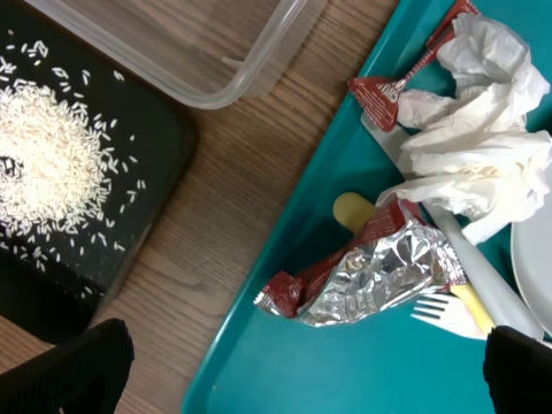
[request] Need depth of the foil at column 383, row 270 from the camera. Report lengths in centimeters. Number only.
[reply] 18.8
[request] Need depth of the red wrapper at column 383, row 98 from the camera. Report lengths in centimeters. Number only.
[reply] 20.1
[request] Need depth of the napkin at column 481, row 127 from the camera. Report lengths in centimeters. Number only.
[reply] 17.9
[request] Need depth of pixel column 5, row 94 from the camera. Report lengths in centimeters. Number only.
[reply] 27.6
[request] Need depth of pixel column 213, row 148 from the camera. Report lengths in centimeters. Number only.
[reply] 25.8
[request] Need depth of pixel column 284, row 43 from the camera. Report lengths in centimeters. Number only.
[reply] 21.3
